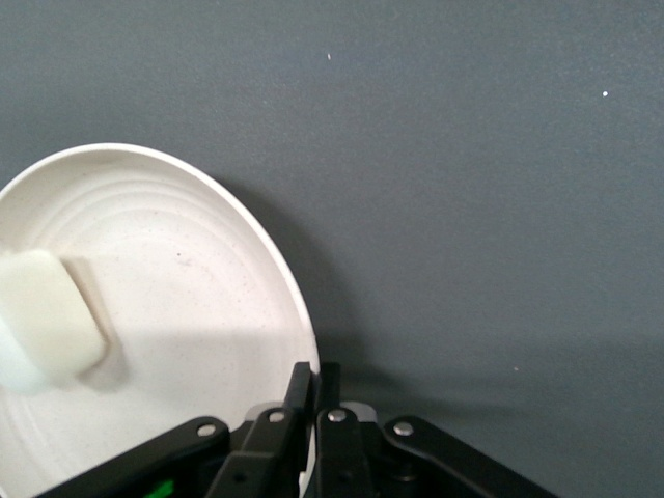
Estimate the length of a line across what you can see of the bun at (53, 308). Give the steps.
Actual span ≈ 5.7 cm
Edges: (53, 256), (53, 386)
Span in the image = 386 - 256 = 130 px
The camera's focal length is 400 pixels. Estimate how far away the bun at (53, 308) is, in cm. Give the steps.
Distance from the camera = focal length × actual span / span in the image = 400 × 5.7 / 130 = 17.5 cm
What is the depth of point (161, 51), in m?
0.19
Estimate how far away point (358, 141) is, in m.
0.17
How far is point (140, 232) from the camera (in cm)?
17.8
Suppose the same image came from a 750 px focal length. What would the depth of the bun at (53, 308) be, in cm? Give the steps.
Distance from the camera = focal length × actual span / span in the image = 750 × 5.7 / 130 = 32.9 cm
